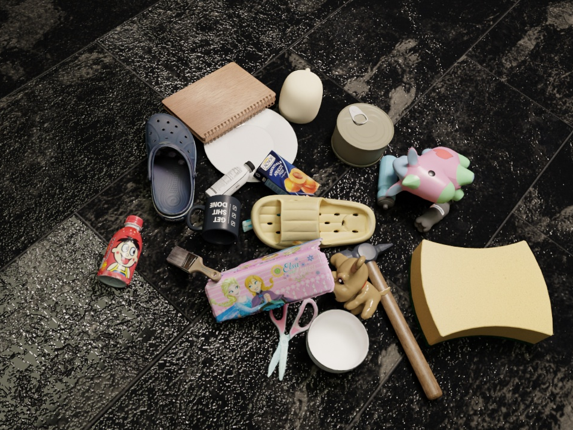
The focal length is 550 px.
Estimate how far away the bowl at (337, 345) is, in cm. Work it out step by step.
Edge pixels: (337, 309), (337, 373)
Real span ≈ 11.7 cm
Apparent span = 373 - 309 = 64 px
Depth = focal length × real span / apparent span = 550 × 11.7 / 64 = 100.5 cm
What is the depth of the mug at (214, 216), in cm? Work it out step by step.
Edge pixels: (185, 219), (240, 219)
Real span ≈ 10.8 cm
Apparent span = 240 - 185 = 55 px
Depth = focal length × real span / apparent span = 550 × 10.8 / 55 = 108.0 cm
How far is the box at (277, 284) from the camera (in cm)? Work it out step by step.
Edge pixels: (208, 301), (328, 264)
Real span ≈ 23.5 cm
Apparent span = √((328 - 208)² + (301 - 264)²) = 126 px
Depth = focal length × real span / apparent span = 550 × 23.5 / 126 = 102.6 cm
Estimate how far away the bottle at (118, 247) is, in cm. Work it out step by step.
Edge pixels: (136, 215), (110, 286)
Real span ≈ 14.3 cm
Apparent span = √((136 - 110)² + (286 - 215)²) = 76 px
Depth = focal length × real span / apparent span = 550 × 14.3 / 76 = 103.5 cm
